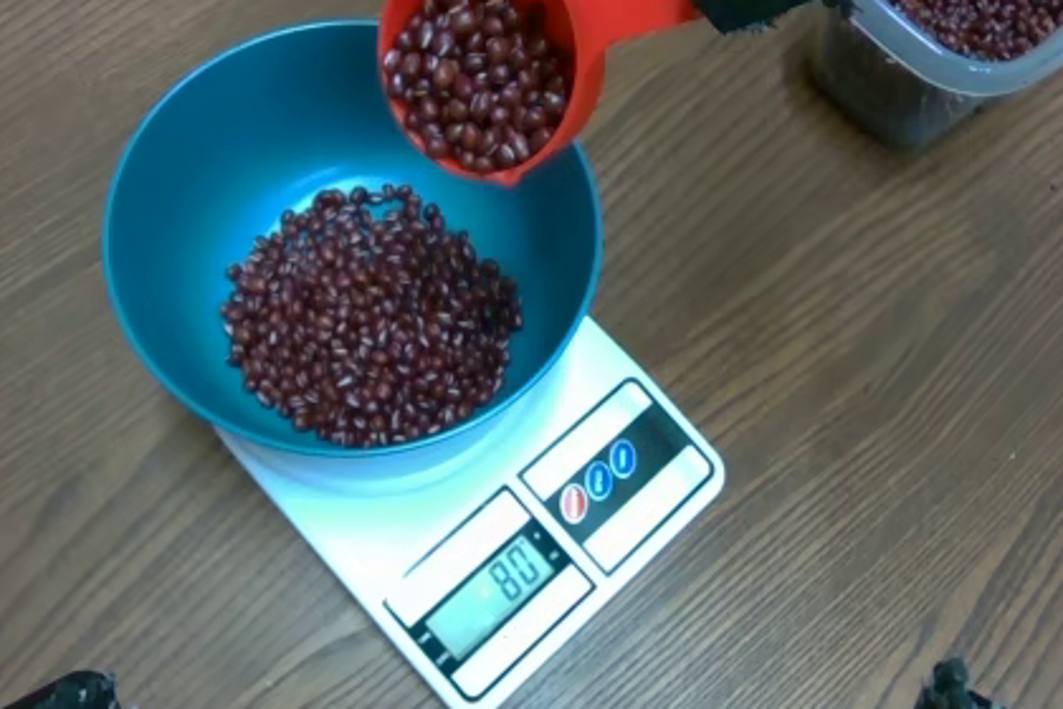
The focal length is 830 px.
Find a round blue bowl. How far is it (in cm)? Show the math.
Location: (267, 132)
Edges: (139, 127), (540, 374)
Size in pixels = sqrt((540 - 139)**2 + (374 - 127)**2) = 471 px
Physical size ~ 16.5 cm
Depth = focal length * physical size / size in pixels = 830 * 16.5 / 471 = 29.1 cm
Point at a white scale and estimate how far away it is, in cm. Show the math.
Location: (487, 530)
Edges: (344, 584), (615, 348)
Size in pixels = sqrt((615 - 344)**2 + (584 - 348)**2) = 359 px
Physical size ~ 14.9 cm
Depth = focal length * physical size / size in pixels = 830 * 14.9 / 359 = 34.4 cm
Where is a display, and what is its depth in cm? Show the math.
Location: (492, 593)
Edges: (443, 641), (538, 551)
Size in pixels = sqrt((538 - 443)**2 + (641 - 551)**2) = 131 px
Physical size ~ 5.1 cm
Depth = focal length * physical size / size in pixels = 830 * 5.1 / 131 = 32.3 cm
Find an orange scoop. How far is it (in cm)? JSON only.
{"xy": [606, 8], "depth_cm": 20.1}
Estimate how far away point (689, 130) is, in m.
0.426
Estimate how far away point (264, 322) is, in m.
0.321
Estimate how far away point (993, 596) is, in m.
0.362
